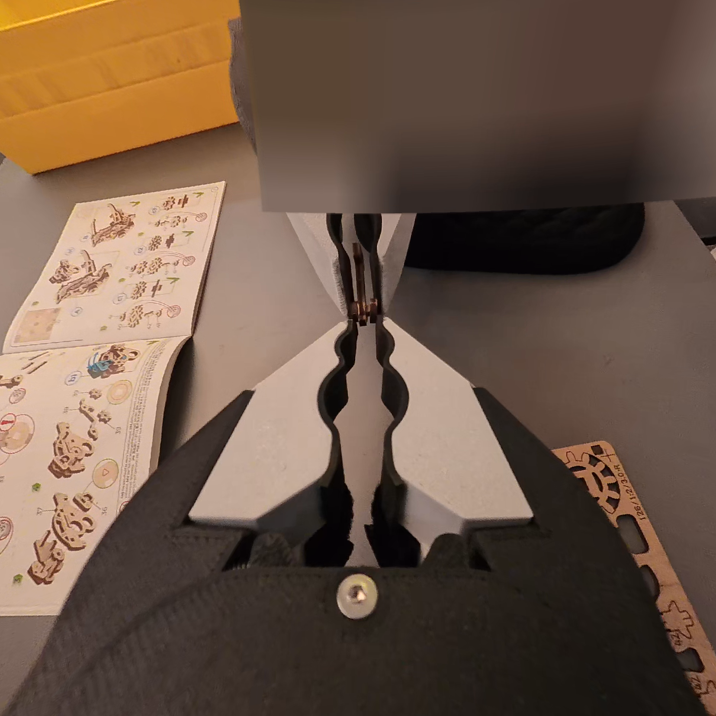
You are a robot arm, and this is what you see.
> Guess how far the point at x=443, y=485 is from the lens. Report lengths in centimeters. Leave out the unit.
7.0
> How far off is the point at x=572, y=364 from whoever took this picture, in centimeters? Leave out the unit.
18.8
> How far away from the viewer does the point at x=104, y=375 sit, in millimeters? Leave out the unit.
214
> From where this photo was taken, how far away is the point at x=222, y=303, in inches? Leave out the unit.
9.6
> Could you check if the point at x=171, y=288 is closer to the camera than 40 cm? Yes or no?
yes
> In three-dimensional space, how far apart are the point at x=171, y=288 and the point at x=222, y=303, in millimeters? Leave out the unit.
42
